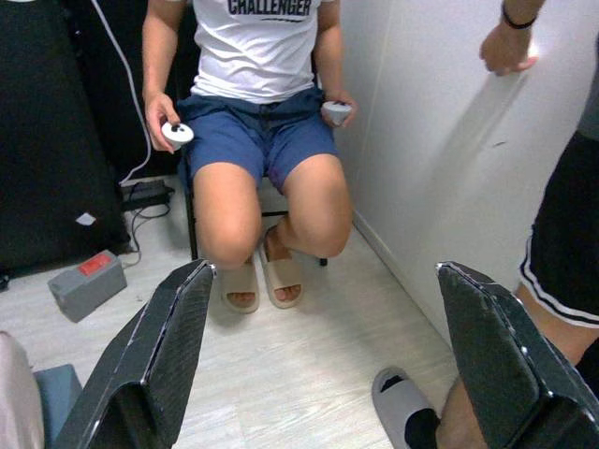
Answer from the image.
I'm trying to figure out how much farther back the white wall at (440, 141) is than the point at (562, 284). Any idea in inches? Roughly 19.8 inches
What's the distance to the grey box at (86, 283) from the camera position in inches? Roughly 38.7 inches
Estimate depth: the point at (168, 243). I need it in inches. Roughly 50.7 inches
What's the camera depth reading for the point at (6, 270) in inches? Roughly 41.2 inches
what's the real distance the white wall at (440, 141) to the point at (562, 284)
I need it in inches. Roughly 22.7 inches
